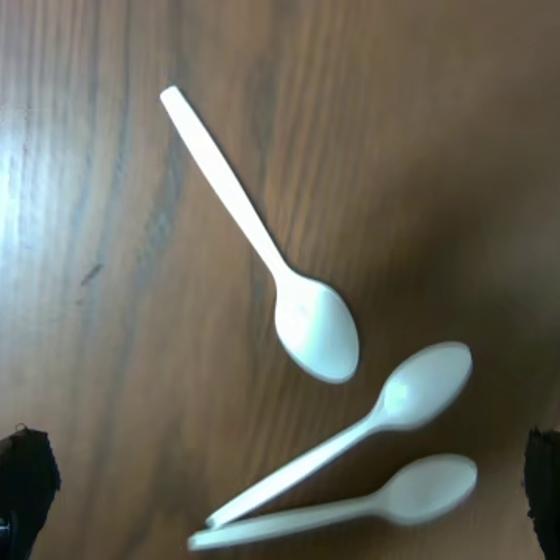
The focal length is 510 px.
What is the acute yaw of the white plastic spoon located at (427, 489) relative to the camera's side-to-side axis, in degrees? 12 deg
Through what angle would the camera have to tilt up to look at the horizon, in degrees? 75 deg
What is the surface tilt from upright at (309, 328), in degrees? 89 deg
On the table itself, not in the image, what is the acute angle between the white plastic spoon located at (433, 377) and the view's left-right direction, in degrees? 36 deg
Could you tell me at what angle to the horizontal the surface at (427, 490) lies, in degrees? 1 deg
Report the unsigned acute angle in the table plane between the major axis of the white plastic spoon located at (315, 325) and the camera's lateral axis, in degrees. 64 deg
